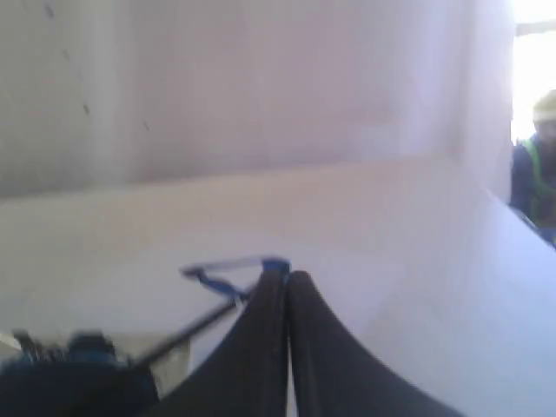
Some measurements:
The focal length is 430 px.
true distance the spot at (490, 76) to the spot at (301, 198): 0.41 m
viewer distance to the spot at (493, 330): 0.36 m
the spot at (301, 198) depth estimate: 0.66 m
